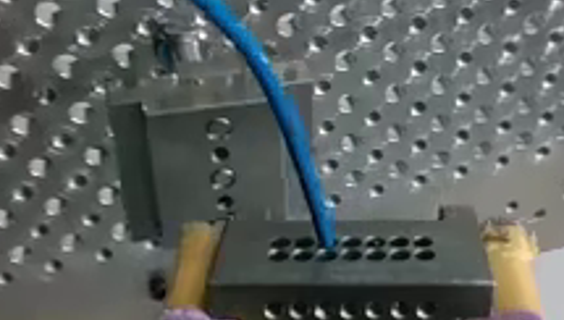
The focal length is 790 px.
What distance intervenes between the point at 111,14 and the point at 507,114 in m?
0.170

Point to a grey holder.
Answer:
(205, 156)

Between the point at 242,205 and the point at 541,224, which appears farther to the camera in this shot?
the point at 541,224

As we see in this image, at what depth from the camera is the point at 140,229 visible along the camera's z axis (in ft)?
0.613

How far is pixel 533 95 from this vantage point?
1.092ft

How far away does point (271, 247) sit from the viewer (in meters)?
0.121

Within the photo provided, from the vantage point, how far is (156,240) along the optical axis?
0.615ft

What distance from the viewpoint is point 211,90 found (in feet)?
0.565

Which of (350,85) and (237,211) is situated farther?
(350,85)

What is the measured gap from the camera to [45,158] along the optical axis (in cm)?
30.5

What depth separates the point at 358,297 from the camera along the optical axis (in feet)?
0.364

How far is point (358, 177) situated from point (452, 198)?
50 mm

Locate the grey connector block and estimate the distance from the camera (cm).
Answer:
(350,287), 11.0 cm

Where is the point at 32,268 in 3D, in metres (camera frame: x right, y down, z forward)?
(-0.101, 0.044, 0.332)

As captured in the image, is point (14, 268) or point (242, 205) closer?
point (242, 205)

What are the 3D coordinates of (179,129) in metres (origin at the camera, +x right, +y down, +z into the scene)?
(-0.022, -0.006, 0.169)

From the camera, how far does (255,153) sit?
17.6cm

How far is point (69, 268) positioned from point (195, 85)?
18.6 centimetres

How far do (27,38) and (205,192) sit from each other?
12.8 centimetres
